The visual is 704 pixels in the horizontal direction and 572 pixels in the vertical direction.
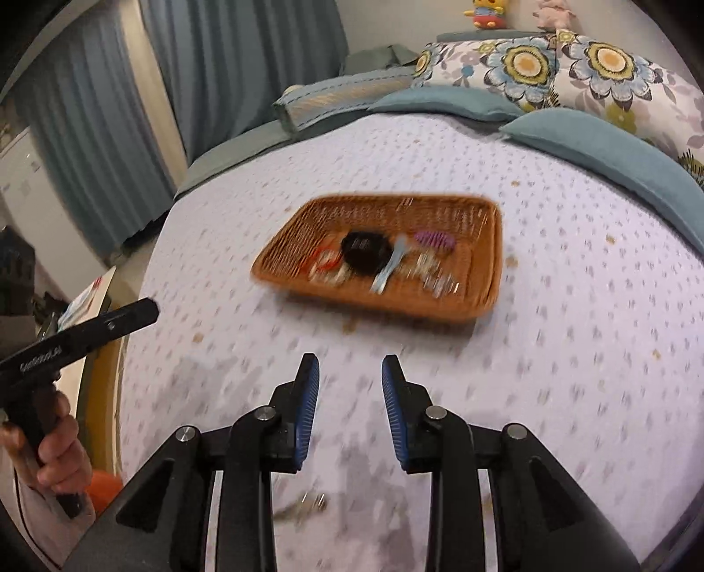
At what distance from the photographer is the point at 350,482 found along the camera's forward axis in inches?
7.24

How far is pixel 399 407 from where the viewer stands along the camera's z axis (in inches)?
3.32

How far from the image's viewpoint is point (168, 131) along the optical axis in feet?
4.71

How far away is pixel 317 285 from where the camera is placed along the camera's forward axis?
10.81 inches

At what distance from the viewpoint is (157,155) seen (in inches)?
59.52

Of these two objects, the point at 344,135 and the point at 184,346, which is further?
the point at 344,135

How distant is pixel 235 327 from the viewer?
335mm

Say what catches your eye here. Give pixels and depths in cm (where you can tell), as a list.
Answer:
- purple coil bracelet [434,240]
- pale blue clip [390,264]: 31.3 cm

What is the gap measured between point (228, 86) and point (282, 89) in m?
0.46

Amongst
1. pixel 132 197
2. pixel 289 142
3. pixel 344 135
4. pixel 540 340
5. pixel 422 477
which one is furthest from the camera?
pixel 132 197

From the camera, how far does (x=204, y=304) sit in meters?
0.38

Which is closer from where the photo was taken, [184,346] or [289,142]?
[184,346]

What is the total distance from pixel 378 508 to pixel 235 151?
169.5cm

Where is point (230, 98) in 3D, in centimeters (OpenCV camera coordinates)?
(-98.0, -159.3, 161.8)

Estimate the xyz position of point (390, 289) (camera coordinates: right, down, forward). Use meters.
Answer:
(0.046, -0.005, 0.310)

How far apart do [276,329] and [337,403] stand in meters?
0.13

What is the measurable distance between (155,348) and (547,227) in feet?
2.14

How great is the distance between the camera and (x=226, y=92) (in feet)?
5.15
